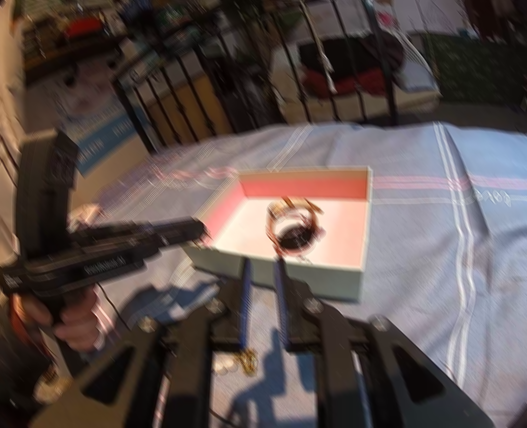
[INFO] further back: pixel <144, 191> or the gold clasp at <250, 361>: Pixel <144, 191>.
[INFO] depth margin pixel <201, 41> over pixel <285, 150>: 22.8 cm.
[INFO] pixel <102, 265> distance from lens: 9.8 cm.
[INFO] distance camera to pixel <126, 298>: 24.3 cm.
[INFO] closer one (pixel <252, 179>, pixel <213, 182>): Pixel <252, 179>.
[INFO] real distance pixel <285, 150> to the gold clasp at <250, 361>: 37.8 cm.
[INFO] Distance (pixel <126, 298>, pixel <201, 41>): 91.3 cm.
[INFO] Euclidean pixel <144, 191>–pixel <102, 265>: 51.7 cm.
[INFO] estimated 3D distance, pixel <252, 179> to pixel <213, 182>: 12.8 cm.
